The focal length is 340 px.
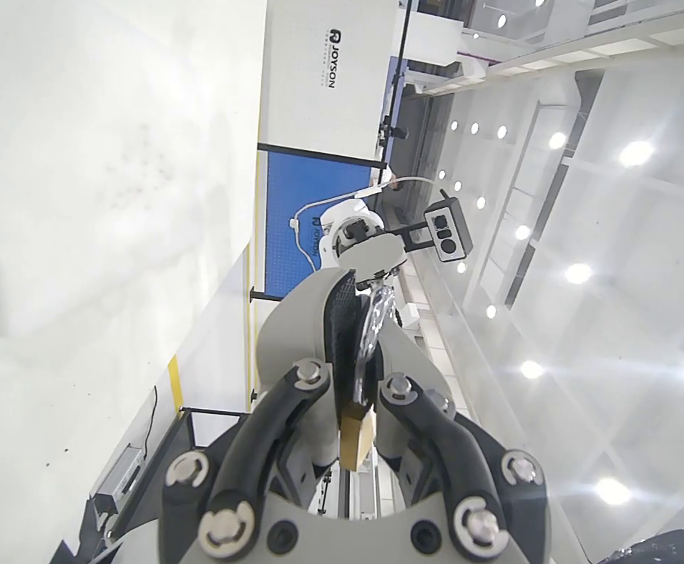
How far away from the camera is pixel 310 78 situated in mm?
2835

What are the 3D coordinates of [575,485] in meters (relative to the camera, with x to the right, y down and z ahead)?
(5.624, 4.891, 7.428)

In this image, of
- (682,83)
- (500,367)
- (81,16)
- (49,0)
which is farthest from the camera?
(500,367)

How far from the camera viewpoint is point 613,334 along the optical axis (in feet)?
23.78

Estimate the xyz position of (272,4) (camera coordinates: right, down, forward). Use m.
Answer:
(-0.525, -2.079, 2.613)

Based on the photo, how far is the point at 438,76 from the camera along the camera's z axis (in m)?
11.65

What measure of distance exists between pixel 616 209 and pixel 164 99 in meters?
9.95

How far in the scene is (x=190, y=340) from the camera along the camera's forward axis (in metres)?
2.35

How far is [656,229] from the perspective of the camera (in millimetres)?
6674

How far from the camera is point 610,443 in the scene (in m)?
6.88

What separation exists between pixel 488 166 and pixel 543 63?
3.12 meters

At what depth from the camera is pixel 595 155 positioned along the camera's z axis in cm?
822.3

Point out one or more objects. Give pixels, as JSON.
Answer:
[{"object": "brass lock", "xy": [355, 442]}]

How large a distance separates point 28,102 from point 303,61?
10.103ft

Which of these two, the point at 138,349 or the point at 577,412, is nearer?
the point at 138,349

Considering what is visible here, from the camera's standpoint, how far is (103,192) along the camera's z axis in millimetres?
264

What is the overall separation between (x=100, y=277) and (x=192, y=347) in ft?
7.62

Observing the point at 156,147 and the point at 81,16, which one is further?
the point at 156,147
